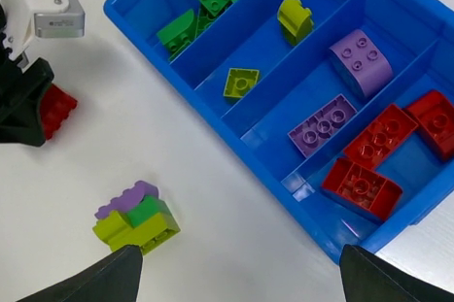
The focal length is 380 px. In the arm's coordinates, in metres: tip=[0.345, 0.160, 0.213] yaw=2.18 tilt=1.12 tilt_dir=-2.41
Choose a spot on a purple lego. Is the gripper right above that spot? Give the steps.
Purple lego: pixel (362, 64)
Going straight down, the gripper lands at: (301, 277)
Error right in the picture ≈ 0.068 m
Error up in the picture ≈ 0.181 m
Picture right, in the arm's axes = (cos(yaw), sin(yaw)) = (cos(2.18), sin(2.18)) = (-0.572, 0.820)
Picture up, in the arm's axes = (-sin(yaw), cos(yaw)) = (-0.820, -0.572)
Move = error right × picture right + error up × picture up = 0.068 × (-0.572, 0.820) + 0.181 × (-0.820, -0.572) = (-0.187, -0.048) m
Goal = tip + move = (0.345, 0.160) + (-0.187, -0.048) = (0.158, 0.112) m
Distance to move = √((-0.187)² + (-0.048)²) = 0.193 m
Lined up (within 0.02 m)? 0.193 ≥ 0.02, so no
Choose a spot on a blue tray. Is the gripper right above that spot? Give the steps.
Blue tray: pixel (433, 48)
Going straight down, the gripper lands at: (301, 277)
Error right in the picture ≈ 0.126 m
Error up in the picture ≈ 0.184 m
Picture right, in the arm's axes = (cos(yaw), sin(yaw)) = (cos(2.18), sin(2.18)) = (-0.572, 0.820)
Picture up, in the arm's axes = (-sin(yaw), cos(yaw)) = (-0.820, -0.572)
Move = error right × picture right + error up × picture up = 0.126 × (-0.572, 0.820) + 0.184 × (-0.820, -0.572) = (-0.223, -0.002) m
Goal = tip + move = (0.345, 0.160) + (-0.223, -0.002) = (0.122, 0.158) m
Distance to move = √((-0.223)² + (-0.002)²) = 0.223 m
Lined up (within 0.02 m)? 0.223 ≥ 0.02, so no
